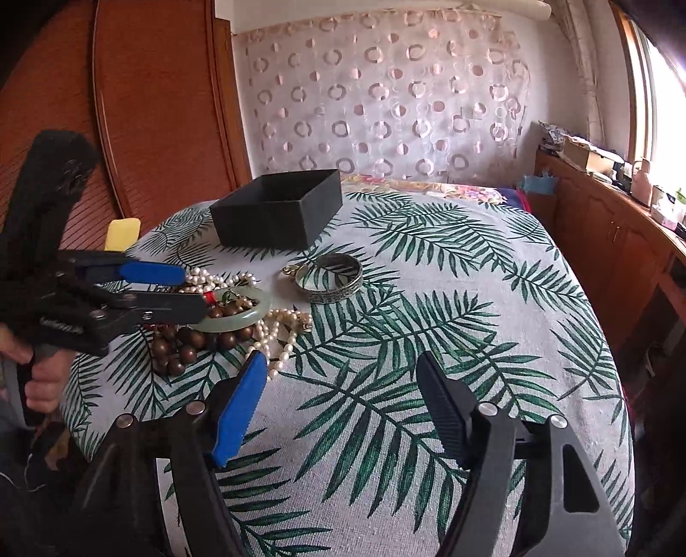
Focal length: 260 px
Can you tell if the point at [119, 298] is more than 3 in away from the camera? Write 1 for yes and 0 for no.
1
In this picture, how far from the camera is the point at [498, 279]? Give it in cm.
Maybe 21.3 cm.
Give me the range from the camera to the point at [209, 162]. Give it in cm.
Its depth is about 112.9 cm.
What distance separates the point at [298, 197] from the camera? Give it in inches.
Looks like 14.5 in.
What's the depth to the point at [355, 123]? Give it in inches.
The camera is 70.9 in from the point at [355, 123].
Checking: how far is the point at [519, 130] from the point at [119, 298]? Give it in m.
I get 2.336 m.
